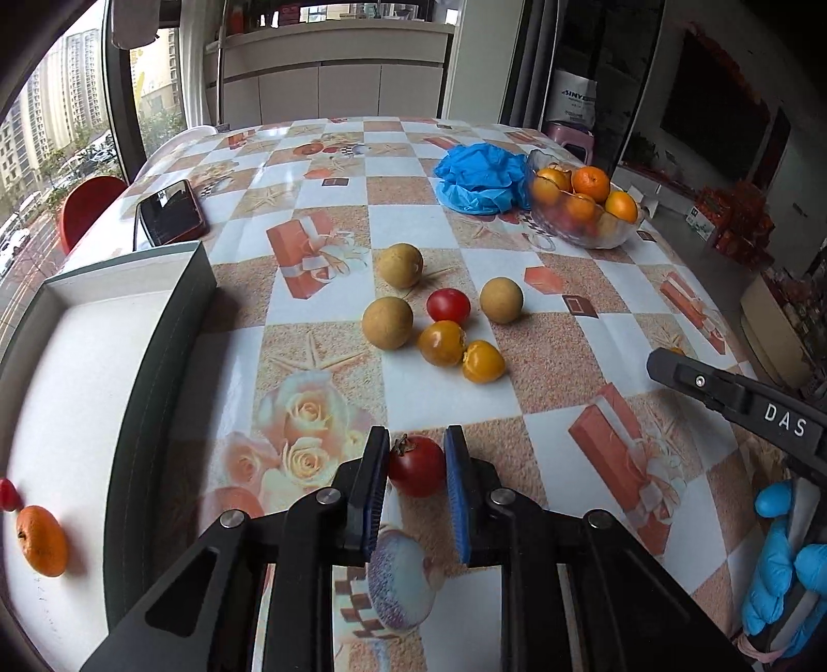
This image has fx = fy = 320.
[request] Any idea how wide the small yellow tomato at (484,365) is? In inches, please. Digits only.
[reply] 0.8
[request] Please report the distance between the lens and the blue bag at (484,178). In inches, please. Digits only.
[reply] 9.8
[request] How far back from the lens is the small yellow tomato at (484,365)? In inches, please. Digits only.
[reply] 5.7
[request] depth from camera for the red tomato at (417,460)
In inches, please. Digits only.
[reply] 4.4
